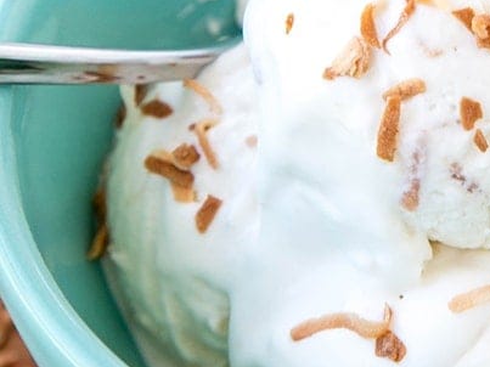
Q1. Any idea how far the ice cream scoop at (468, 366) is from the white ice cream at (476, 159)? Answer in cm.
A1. 2.5 centimeters

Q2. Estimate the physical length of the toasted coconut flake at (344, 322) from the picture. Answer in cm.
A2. 1.3 centimeters

